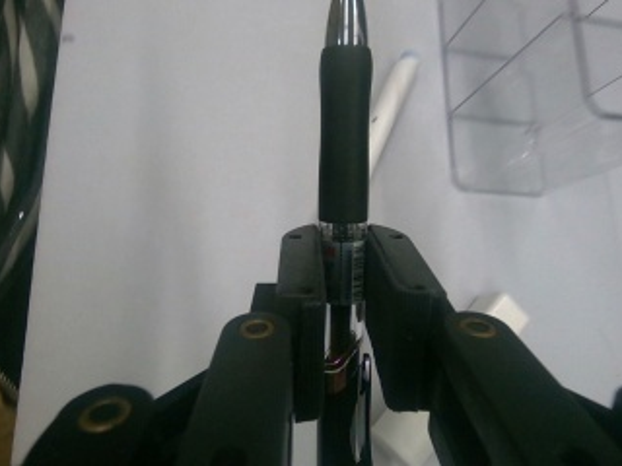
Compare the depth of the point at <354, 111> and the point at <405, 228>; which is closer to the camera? the point at <354, 111>
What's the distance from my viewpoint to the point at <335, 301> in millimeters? Roughly 91 mm.
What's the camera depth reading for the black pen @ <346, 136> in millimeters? It's 81 mm away.
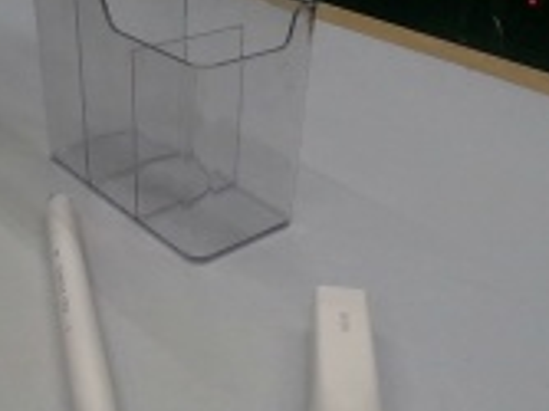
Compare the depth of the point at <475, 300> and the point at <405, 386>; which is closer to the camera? the point at <405, 386>
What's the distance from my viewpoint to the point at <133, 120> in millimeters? Roughly 292 mm.
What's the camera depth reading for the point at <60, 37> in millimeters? It's 314 mm away.
